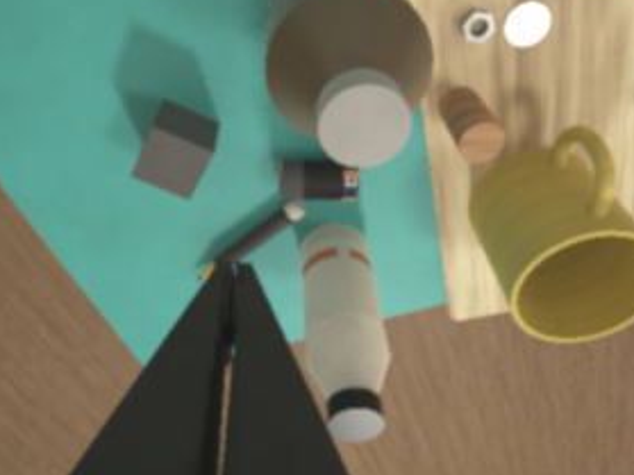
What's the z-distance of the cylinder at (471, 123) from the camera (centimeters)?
about 30.1 centimeters
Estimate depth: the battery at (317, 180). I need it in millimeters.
about 347 millimeters
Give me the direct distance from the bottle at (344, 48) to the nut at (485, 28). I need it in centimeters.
about 16.1 centimeters
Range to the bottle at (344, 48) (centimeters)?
about 18.4 centimeters
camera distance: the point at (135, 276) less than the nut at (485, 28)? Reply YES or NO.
NO
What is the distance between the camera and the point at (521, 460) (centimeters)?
about 184.7 centimeters
